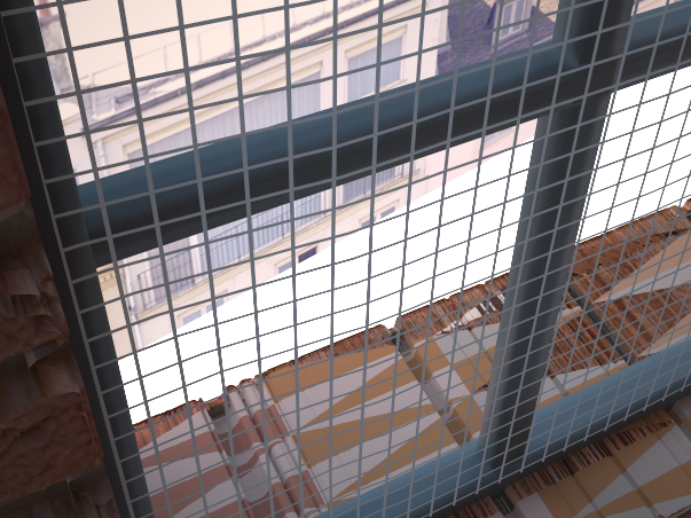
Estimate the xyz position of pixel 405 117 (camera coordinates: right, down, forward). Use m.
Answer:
(0.03, -0.07, 0.48)

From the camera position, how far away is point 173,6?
4706mm

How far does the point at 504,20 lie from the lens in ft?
20.9

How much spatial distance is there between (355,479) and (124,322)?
5.34 m

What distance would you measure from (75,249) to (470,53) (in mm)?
6155

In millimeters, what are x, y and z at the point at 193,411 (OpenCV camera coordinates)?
(-125, 125, 868)

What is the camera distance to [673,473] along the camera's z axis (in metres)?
0.83

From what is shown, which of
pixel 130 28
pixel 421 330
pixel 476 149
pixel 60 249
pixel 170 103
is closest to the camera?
pixel 60 249

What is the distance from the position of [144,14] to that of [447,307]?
4013 mm

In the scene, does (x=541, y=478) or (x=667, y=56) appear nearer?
(x=667, y=56)

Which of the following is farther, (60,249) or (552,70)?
(552,70)

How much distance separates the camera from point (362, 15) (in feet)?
18.1

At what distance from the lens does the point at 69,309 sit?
452mm

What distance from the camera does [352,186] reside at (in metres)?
6.51

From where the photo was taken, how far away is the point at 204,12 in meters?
4.84

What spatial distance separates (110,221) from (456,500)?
15.8 inches

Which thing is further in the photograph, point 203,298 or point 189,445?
point 203,298

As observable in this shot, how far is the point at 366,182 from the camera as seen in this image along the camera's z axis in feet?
21.6

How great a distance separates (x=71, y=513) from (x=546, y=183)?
0.30 m

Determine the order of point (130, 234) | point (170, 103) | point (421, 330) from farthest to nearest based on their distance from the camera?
point (170, 103)
point (421, 330)
point (130, 234)

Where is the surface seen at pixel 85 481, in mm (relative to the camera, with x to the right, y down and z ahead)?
(-104, 88, 428)

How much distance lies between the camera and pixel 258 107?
5503 millimetres

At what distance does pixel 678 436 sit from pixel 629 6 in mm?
478
